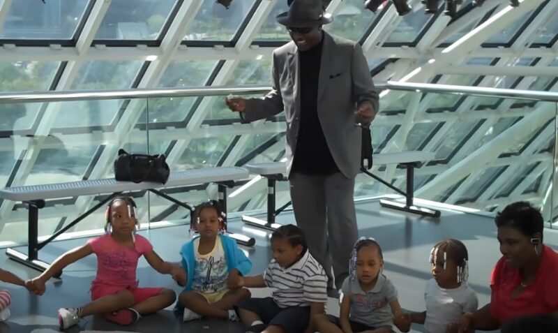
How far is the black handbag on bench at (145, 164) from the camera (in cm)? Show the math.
Edge pixels: (113, 164), (170, 171)
Physical size ≈ 38.8 cm
Size in pixels = sqrt((170 - 113)^2 + (171 - 164)^2) = 57 px
Focal length ≈ 910 px
Depth = focal length * physical size / size in pixels = 910 * 38.8 / 57 = 619.4 cm
